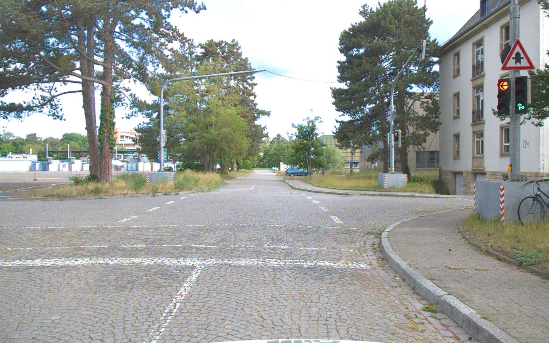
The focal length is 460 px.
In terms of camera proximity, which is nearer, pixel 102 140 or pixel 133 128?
pixel 102 140

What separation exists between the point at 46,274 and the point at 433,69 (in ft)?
153

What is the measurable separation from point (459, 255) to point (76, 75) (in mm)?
23029

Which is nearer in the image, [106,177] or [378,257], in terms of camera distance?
[378,257]

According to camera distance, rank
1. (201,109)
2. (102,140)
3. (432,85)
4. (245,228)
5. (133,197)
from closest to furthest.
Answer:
(245,228)
(133,197)
(102,140)
(432,85)
(201,109)

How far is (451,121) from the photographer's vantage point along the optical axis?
139ft

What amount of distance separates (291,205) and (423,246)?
9189 mm

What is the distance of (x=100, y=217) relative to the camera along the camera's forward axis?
1415 centimetres

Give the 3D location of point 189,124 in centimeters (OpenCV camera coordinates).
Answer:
(-1092, -514, 5642)

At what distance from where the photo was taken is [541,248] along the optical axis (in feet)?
23.5

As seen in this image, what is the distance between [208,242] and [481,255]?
5078 mm

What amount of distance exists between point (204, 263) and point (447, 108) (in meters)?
40.3

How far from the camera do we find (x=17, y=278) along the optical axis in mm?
6478

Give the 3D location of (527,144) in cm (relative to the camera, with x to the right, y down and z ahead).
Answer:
(1619, -150, 3005)

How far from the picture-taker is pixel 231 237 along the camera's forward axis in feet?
32.2

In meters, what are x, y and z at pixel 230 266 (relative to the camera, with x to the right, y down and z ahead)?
(-0.78, 1.50, 7.40)

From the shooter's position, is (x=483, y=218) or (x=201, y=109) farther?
(x=201, y=109)

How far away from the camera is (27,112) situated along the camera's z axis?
27446mm

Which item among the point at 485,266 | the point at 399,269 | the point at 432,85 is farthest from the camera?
the point at 432,85

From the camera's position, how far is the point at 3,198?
21.9 m

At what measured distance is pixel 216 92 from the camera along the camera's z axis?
56735 mm

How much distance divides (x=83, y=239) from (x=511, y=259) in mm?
8164

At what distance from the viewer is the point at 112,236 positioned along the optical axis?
33.4 feet
